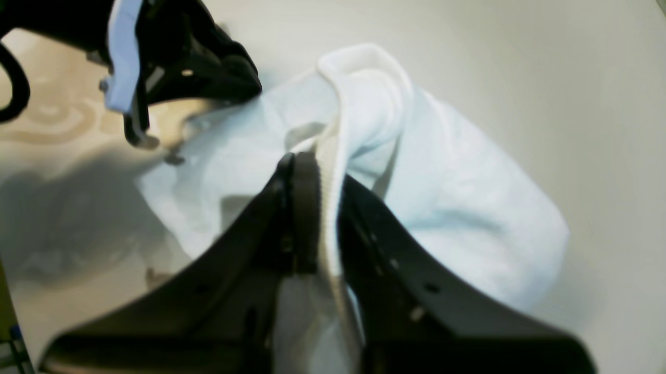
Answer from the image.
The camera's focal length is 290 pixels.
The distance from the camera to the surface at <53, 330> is 22 cm.
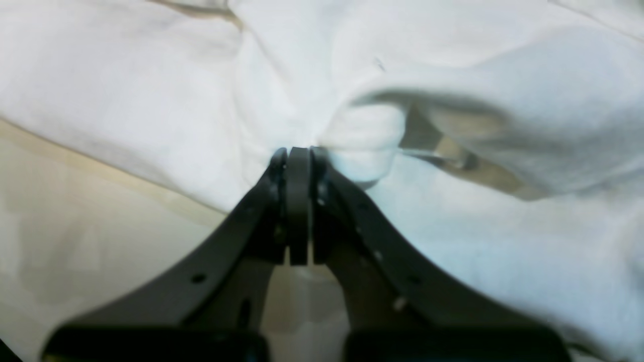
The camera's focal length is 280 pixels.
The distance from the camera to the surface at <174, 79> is 14 cm.
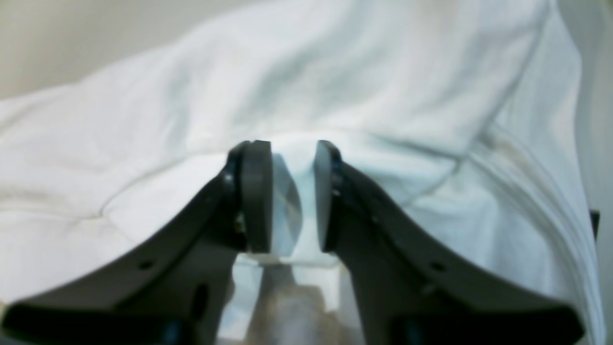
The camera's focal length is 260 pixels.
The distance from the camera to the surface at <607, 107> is 13 cm.
